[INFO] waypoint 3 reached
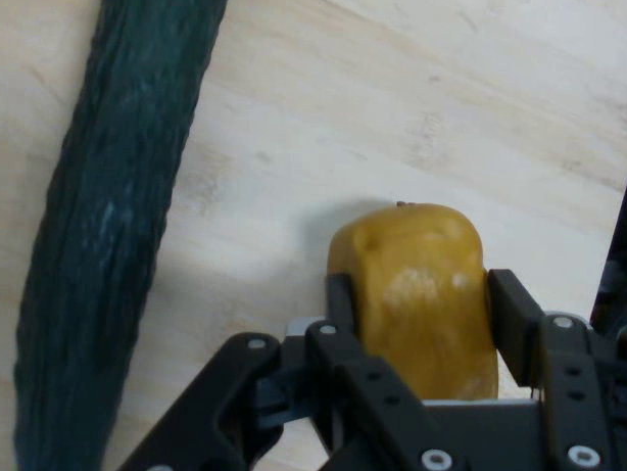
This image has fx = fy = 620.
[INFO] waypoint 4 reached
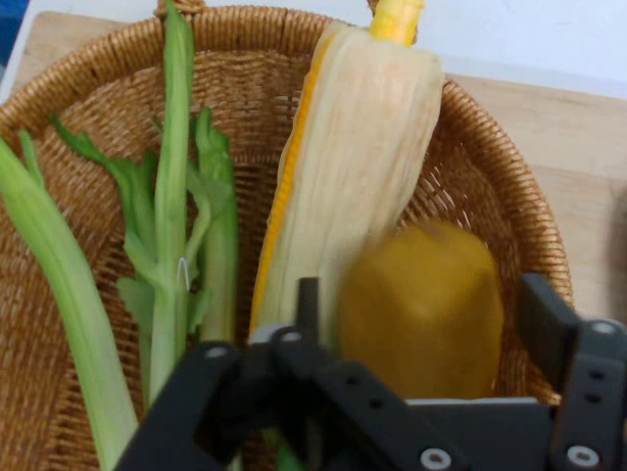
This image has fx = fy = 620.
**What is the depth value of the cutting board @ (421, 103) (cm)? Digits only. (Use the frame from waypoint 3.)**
23.5

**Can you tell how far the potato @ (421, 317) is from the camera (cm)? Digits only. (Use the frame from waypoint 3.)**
17.8

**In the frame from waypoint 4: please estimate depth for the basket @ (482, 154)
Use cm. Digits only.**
25.8

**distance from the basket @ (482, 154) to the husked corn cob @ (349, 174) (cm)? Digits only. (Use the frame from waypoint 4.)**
6.8

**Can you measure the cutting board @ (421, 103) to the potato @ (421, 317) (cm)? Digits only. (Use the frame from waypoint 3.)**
9.4

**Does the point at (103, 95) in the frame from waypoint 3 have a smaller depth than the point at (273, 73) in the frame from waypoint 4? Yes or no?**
yes

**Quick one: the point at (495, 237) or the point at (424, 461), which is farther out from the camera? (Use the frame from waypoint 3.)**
point at (495, 237)

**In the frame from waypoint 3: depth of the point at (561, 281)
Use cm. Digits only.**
24.1

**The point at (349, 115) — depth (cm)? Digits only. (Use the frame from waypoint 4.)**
21.8

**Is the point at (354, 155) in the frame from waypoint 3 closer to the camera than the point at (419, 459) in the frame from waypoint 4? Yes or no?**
no

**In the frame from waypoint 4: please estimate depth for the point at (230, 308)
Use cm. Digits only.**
27.9

